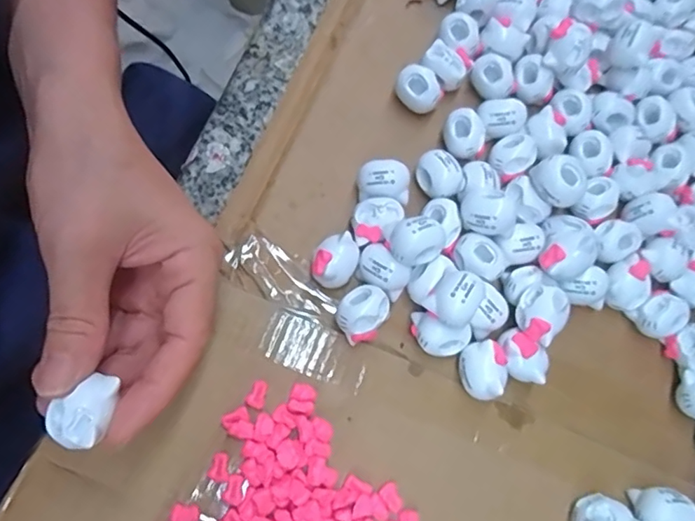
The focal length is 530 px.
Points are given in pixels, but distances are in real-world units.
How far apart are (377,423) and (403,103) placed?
0.545ft

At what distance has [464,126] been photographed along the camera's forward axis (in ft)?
0.92

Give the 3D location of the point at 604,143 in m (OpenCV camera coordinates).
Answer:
(0.136, -0.062, 0.288)

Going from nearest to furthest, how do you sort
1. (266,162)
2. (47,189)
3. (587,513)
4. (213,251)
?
(47,189), (213,251), (587,513), (266,162)

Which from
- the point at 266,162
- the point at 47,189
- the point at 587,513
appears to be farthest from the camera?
the point at 266,162

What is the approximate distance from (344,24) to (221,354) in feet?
0.64

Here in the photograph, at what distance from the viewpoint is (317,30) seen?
1.008ft

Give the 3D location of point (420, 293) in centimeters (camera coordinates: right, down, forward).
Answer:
(3.5, 1.6, 25.7)

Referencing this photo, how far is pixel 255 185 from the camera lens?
0.28m

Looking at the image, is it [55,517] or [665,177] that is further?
[665,177]

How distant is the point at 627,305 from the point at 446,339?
0.10 m

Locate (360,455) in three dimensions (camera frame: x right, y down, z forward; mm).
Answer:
(6, 88, 242)

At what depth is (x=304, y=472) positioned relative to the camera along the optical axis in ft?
0.77

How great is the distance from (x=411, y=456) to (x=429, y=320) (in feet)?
0.21

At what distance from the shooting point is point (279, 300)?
0.26m

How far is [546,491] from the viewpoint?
0.820 feet

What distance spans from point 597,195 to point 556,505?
6.01 inches

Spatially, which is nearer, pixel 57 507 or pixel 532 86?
pixel 57 507

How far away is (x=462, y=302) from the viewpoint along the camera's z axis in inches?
9.16

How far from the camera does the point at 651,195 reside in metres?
0.28

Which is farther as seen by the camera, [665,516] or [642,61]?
[642,61]

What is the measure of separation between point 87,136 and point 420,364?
174 mm

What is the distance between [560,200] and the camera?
263mm
